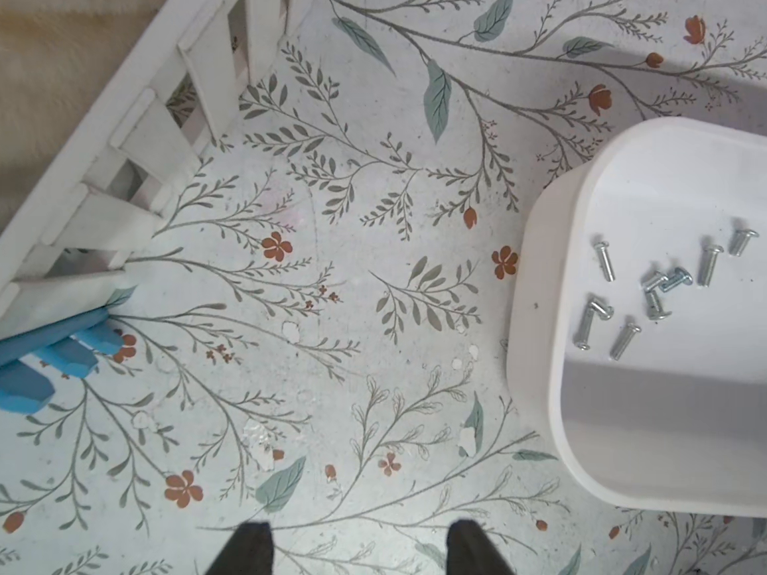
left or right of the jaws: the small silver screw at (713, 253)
Right

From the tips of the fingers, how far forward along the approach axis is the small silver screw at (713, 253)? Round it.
0.18 m

